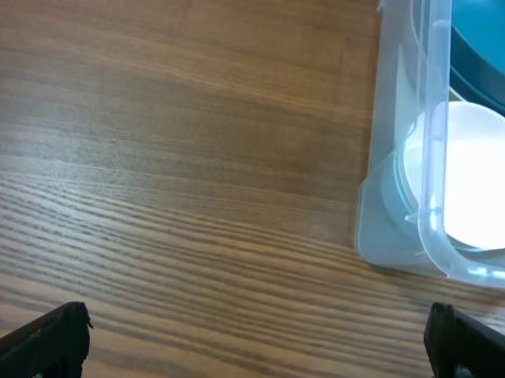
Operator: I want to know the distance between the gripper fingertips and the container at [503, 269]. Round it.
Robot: 16 cm.
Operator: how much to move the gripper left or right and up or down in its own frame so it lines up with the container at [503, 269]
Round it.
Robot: 13 cm to the right, 4 cm down.
